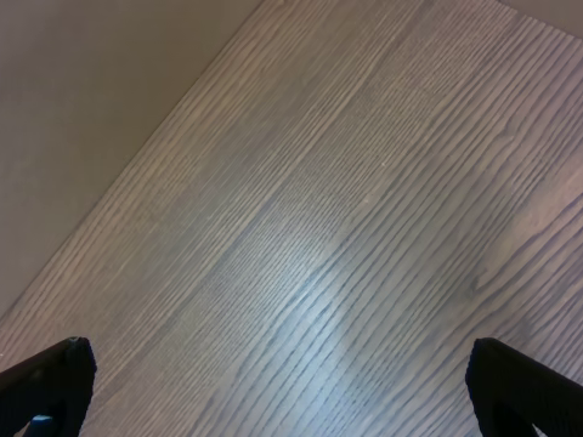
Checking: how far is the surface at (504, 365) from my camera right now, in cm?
8.2
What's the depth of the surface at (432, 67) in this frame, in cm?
41.4
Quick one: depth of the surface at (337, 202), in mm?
405
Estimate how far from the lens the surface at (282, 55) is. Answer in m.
0.453
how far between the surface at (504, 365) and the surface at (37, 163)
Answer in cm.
41.5
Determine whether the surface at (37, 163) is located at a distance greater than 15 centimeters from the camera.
yes
